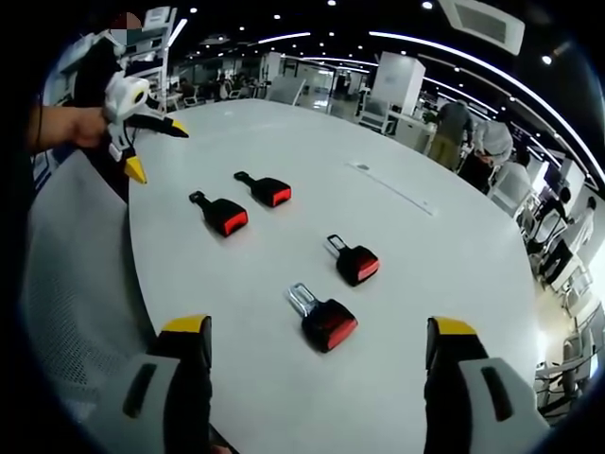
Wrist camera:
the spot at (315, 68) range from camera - 182.9 in.
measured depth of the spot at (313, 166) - 20.5 in.
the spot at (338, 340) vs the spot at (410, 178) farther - The spot at (410, 178).
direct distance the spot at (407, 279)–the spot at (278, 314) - 8.1 in.
